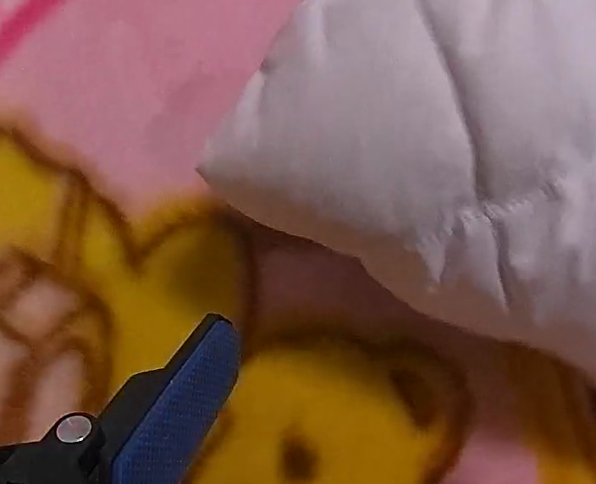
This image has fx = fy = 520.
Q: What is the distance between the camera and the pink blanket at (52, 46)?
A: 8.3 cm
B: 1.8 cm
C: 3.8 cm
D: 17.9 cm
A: D
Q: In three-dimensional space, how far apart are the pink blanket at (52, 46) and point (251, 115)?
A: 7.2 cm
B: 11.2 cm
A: B
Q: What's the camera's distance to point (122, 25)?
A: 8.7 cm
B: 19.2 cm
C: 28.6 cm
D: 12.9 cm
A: B
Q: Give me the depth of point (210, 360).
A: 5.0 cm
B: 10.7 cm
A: B
